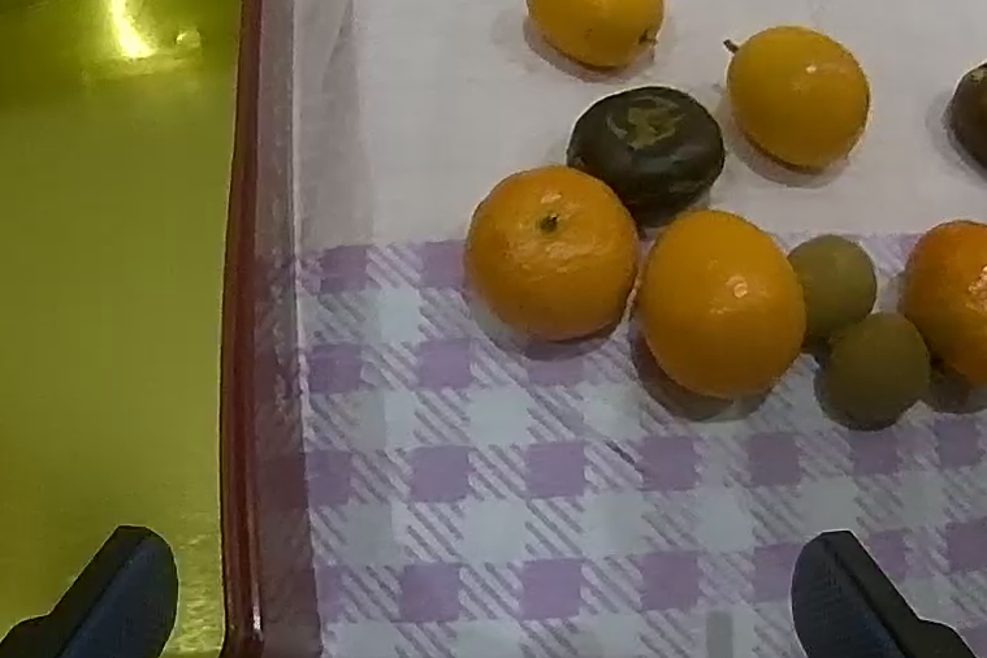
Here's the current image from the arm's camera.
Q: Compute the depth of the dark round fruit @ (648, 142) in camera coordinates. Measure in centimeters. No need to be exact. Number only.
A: 19
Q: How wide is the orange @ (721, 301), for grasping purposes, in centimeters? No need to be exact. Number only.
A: 4
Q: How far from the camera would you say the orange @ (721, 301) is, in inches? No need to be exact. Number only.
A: 6
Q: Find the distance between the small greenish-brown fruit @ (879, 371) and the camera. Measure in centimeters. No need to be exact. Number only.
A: 16
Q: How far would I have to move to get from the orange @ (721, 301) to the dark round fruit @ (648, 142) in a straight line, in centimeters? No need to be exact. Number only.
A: 5
